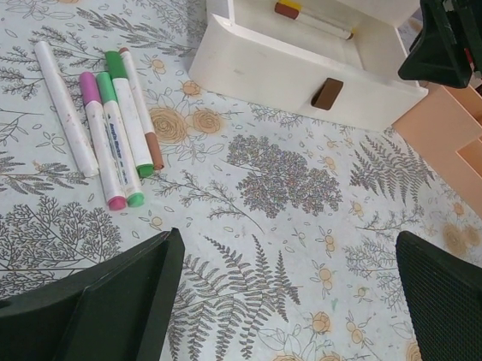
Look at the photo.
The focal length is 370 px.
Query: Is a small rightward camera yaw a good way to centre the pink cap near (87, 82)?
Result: No.
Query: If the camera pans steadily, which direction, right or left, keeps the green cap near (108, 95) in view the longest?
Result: Left.
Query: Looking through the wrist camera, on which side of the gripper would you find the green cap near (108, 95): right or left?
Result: Left.
